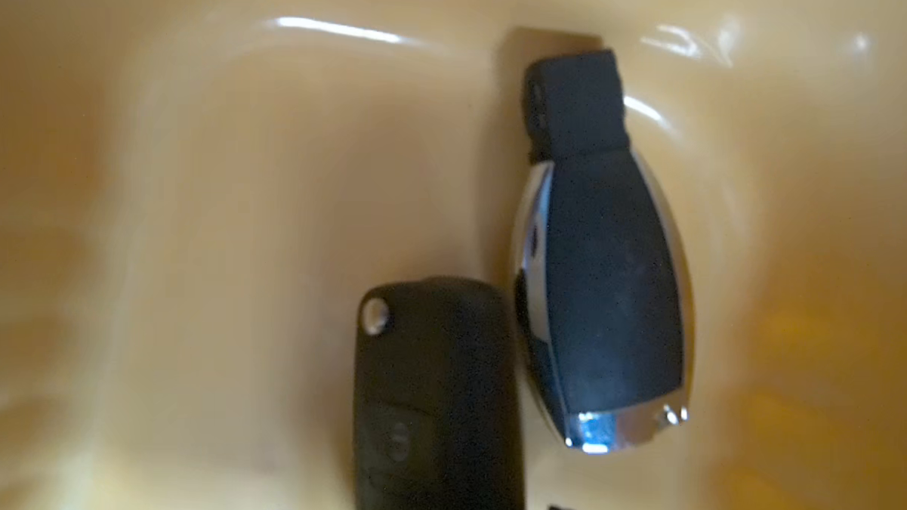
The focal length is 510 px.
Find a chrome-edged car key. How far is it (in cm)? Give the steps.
Location: (604, 292)
Endpoints: (515, 267), (676, 237)
Apparent size = sqrt((676 - 515)^2 + (267 - 237)^2) = 164 px
Real size: about 3.1 cm
Distance from the camera = focal length * real size / apparent size = 510 * 3.1 / 164 = 9.6 cm
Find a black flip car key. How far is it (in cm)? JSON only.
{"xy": [435, 456], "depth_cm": 8.4}
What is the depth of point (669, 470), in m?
0.118
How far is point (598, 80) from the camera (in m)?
0.100
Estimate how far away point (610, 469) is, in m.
0.115
